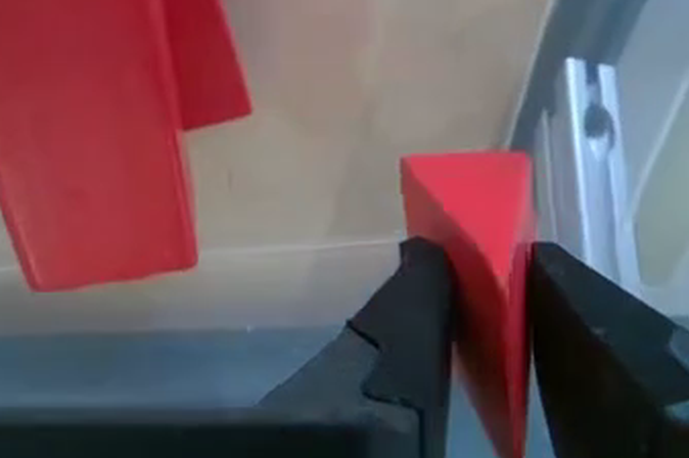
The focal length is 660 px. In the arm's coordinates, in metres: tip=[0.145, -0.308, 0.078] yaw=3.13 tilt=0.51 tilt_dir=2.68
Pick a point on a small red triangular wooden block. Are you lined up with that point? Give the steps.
Small red triangular wooden block: pixel (479, 246)
Going straight down, the gripper lands at: (315, 83)
Offset right in the image ~ -0.008 m, ignoring height (the point only appears right of the landing spot because of the viewpoint)
Offset up in the image ~ 0.017 m, ignoring height (the point only appears below the landing spot because of the viewpoint)
Image right, in the arm's axes = (cos(yaw), sin(yaw)) = (cos(3.13), sin(3.13)) = (-1.000, 0.012)
Image up, in the arm's axes = (-sin(yaw), cos(yaw)) = (-0.012, -1.000)
Move = offset right * image right + offset up * image up = -0.008 * (-1.000, 0.012) + 0.017 * (-0.012, -1.000) = (0.008, -0.017) m
Goal = tip + move = (0.145, -0.308) + (0.008, -0.017) = (0.153, -0.325) m
Distance to move = sqrt(0.008**2 + (-0.017)**2) = 0.019 m
Lined up (within 0.02 m)? 0.019 < 0.02, so yes
